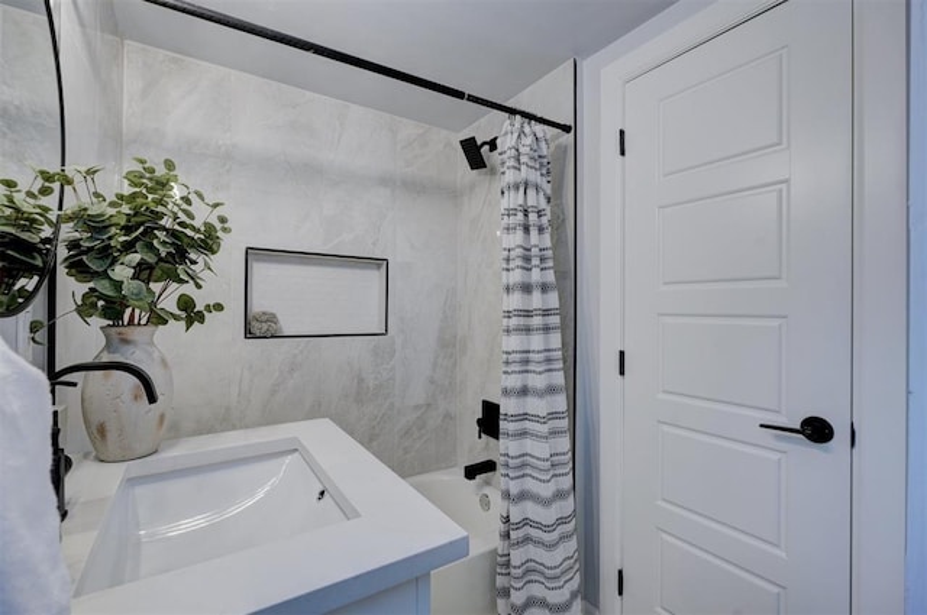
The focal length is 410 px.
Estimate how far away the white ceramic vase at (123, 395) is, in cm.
101.7
